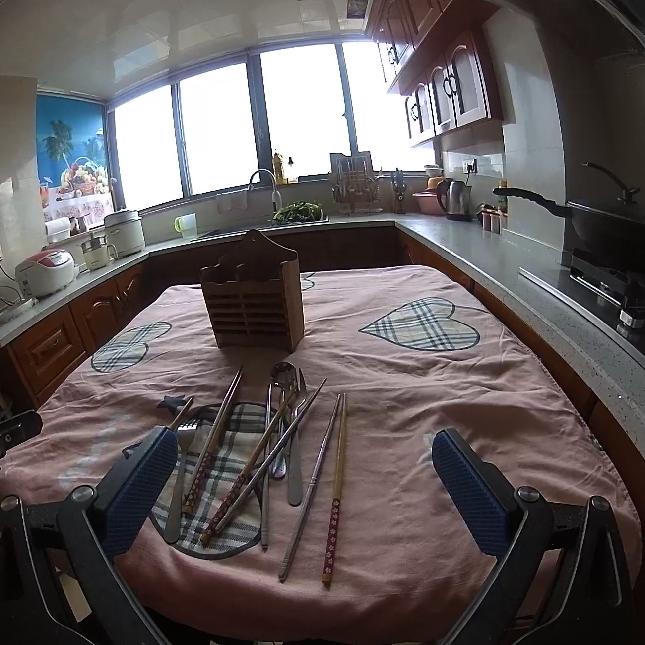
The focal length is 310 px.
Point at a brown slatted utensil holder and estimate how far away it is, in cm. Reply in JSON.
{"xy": [251, 292], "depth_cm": 44.8}
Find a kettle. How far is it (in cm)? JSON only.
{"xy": [455, 189], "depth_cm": 133.8}
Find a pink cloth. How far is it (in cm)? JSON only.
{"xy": [411, 565], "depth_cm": 16.4}
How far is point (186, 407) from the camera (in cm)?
36.6
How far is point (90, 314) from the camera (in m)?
1.165
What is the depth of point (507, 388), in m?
0.315
